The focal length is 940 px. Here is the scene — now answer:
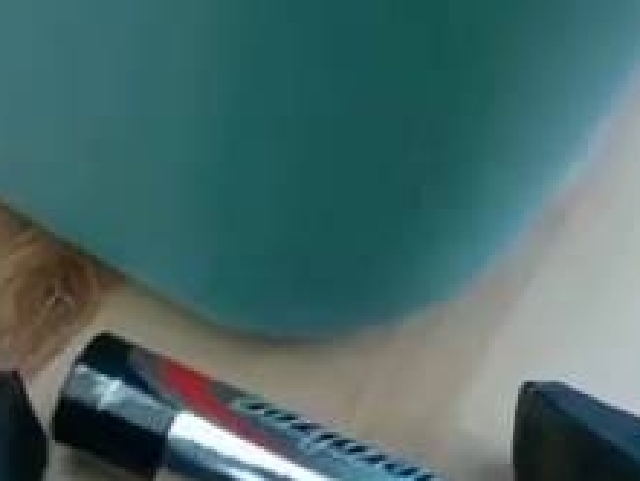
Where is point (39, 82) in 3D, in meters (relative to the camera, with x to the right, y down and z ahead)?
(-0.029, -0.016, 0.095)

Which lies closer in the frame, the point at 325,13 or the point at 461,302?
the point at 325,13

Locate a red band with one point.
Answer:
[195, 392]

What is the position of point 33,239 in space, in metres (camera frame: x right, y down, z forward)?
(-0.038, 0.000, 0.120)

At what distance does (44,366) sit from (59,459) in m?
0.012

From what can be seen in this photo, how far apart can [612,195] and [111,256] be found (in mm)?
74

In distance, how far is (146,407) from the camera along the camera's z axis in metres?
0.098

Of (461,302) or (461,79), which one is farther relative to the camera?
(461,302)

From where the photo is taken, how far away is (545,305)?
0.424 ft

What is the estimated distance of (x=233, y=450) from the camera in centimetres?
9.6

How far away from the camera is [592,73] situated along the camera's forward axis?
93 millimetres

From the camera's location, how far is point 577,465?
0.313ft

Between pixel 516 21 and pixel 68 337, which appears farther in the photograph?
pixel 68 337

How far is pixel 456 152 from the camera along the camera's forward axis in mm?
91

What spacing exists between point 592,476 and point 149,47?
58 mm

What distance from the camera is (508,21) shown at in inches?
3.06

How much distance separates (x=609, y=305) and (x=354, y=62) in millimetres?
67

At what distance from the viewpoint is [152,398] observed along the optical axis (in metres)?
0.098
